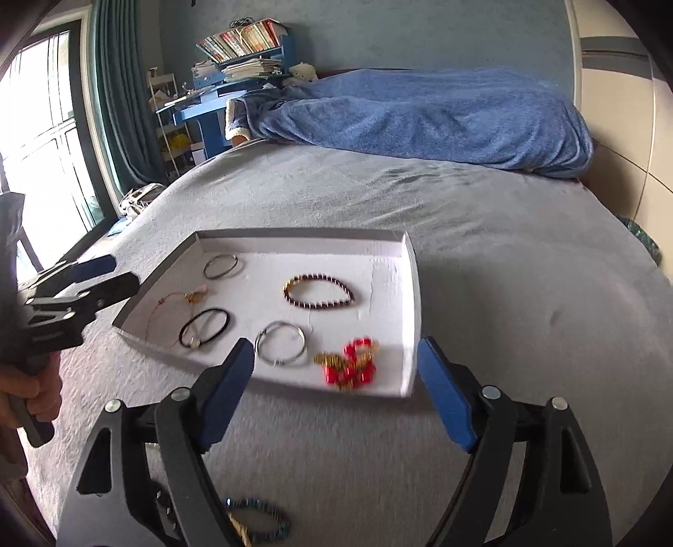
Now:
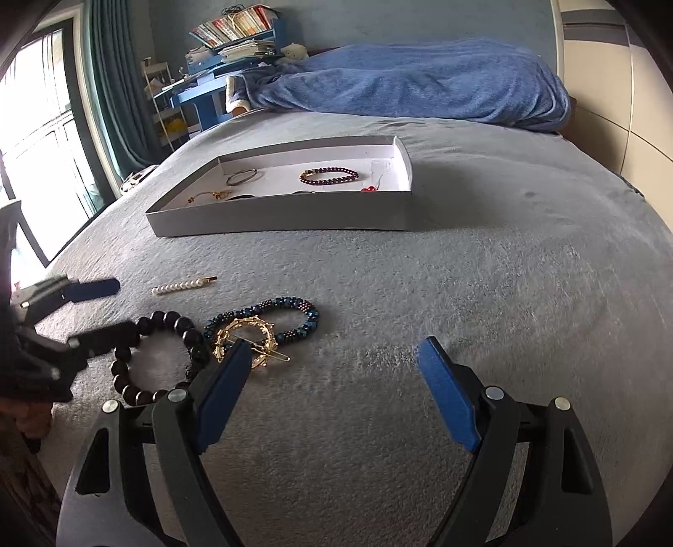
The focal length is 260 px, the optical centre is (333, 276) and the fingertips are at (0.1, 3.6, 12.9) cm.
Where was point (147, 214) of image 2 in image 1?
[113, 327]
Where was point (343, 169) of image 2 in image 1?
[337, 281]
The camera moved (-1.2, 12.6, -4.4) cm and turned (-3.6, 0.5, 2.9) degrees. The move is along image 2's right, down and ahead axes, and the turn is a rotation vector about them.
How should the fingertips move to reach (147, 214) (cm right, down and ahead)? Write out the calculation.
Same point in image 1: (113, 327)
Lens distortion: too large to triangulate
Depth by eye ≈ 23.9 cm
Right of the camera ≈ -21.7 cm
Down from the camera ≈ -7.2 cm
Offset = (right, down, depth) − fingertips = (-21.7, -7.2, 23.9) − (0.1, 3.6, 12.9) = (-21.8, -10.8, 11.0) cm
Between the fingers? no
